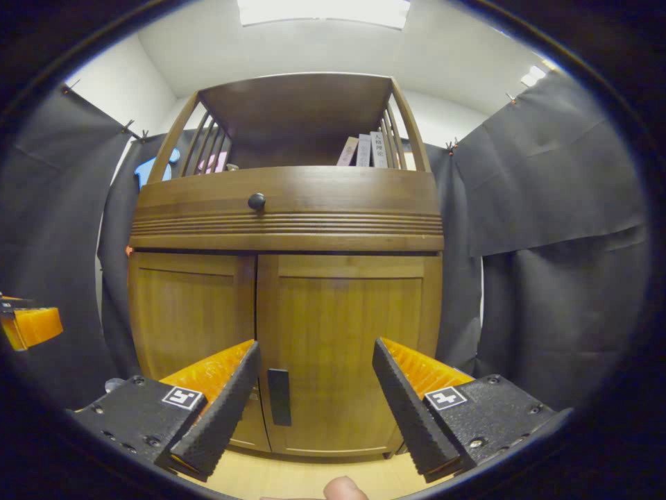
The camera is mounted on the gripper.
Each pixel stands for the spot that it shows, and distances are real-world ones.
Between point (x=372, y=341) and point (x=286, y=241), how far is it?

0.203 m

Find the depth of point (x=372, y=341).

0.289 m

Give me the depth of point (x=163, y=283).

0.304 m

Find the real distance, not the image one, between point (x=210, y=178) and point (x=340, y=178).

0.227 m

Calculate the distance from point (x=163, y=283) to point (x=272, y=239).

0.228 m

